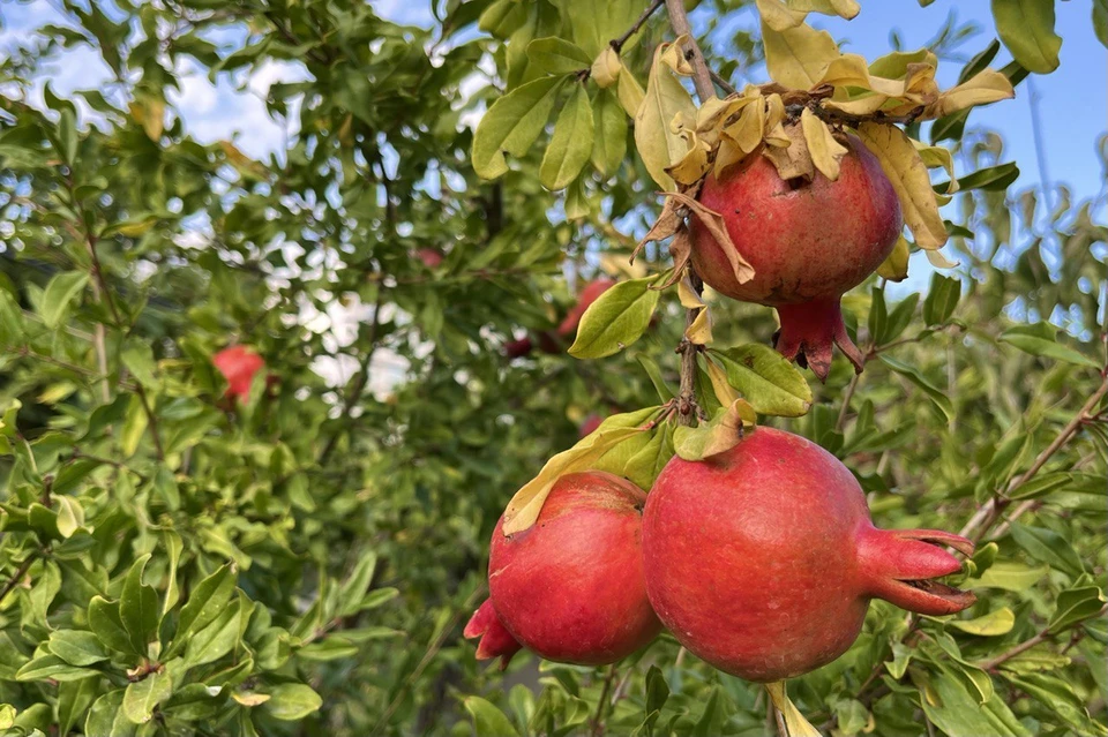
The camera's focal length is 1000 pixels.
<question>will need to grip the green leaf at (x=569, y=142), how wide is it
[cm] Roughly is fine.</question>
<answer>2 cm.</answer>
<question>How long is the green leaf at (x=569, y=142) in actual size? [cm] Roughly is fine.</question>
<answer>5 cm.</answer>
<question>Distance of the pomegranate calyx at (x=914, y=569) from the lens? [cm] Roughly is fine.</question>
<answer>30 cm.</answer>
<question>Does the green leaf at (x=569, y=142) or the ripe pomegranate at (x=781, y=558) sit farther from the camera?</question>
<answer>The green leaf.</answer>
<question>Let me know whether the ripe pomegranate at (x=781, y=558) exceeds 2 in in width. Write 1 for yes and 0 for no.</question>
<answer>1</answer>
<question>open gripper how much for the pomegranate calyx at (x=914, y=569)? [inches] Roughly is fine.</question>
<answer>1 in.</answer>
